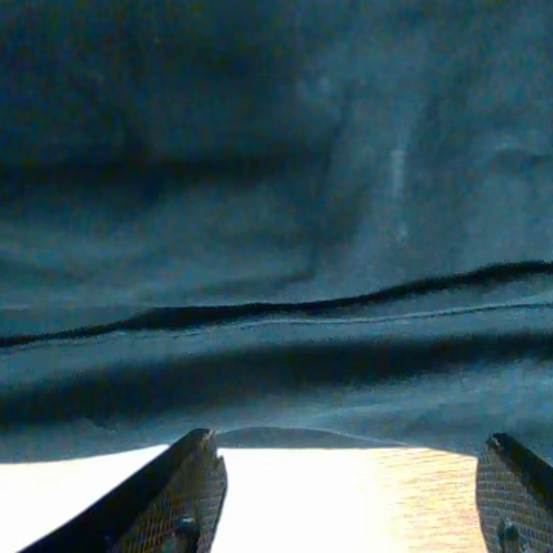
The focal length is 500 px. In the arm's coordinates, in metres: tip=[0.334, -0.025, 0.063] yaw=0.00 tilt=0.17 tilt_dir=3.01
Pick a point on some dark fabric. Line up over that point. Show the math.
Dark fabric: at (390, 221)
Going straight down, the gripper lands at: (390, 292)
Offset right in the picture ≈ -0.001 m
Offset up in the picture ≈ 0.023 m
Picture right, in the arm's axes = (cos(yaw), sin(yaw)) = (cos(0.00), sin(0.00)) = (1.000, 0.000)
Picture up, in the arm's axes = (-sin(yaw), cos(yaw)) = (0.000, 1.000)
Move = offset right × picture right + offset up × picture up = -0.001 × (1.000, 0.000) + 0.023 × (0.000, 1.000) = (-0.001, 0.023) m
Target = tip + move = (0.334, -0.025) + (-0.001, 0.023) = (0.333, -0.002) m
Length of the move = √((-0.001)² + 0.023²) = 0.023 m
Already lined up (within 0.02 m)? 0.023 ≥ 0.02, so no
